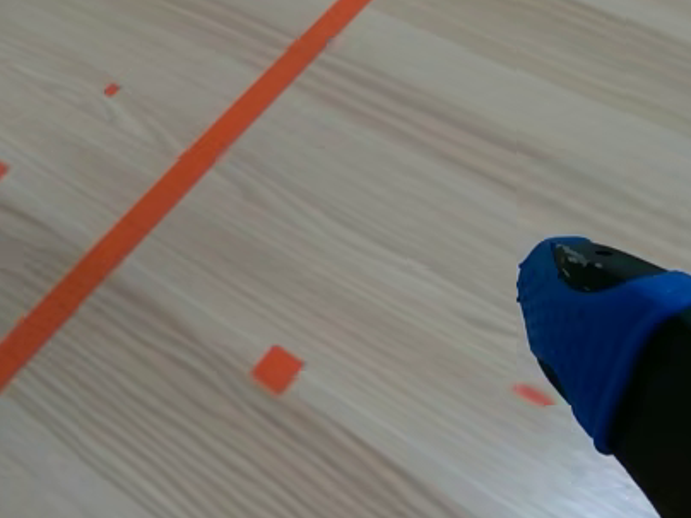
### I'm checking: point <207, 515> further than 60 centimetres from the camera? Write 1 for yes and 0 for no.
0

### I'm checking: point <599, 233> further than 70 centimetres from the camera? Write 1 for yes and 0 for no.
0

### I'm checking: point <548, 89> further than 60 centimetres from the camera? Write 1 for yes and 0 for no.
0

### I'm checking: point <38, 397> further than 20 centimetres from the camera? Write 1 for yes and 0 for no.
1

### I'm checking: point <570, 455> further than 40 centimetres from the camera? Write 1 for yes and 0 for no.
0

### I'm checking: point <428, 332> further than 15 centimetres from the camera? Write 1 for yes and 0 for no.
1

